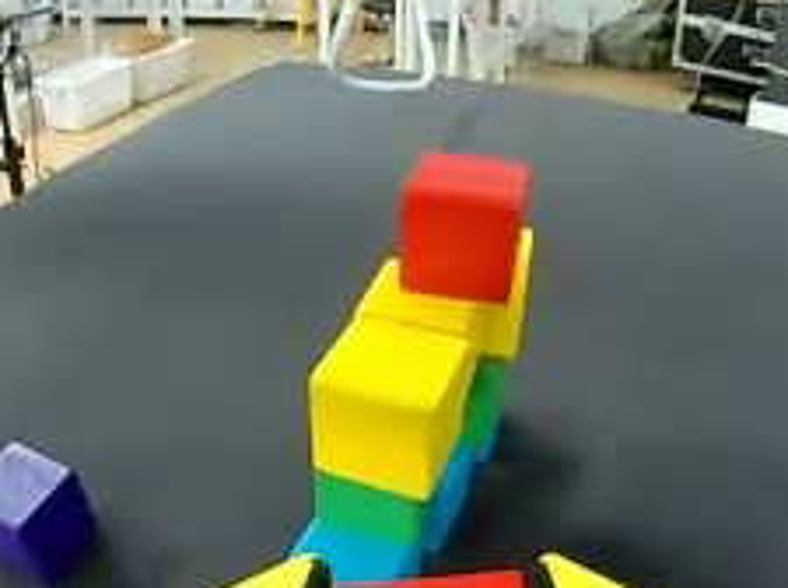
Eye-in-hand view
- To grasp the red cube at pixel x=460, y=201, what opening width is needed? (in centimetres) Tell me briefly.
- Maybe 2.9cm.
- Which would the camera see as farther away: the purple cube at pixel x=26, y=498 or the yellow cube at pixel x=390, y=383? Tell me briefly.
- The purple cube is the more distant one.
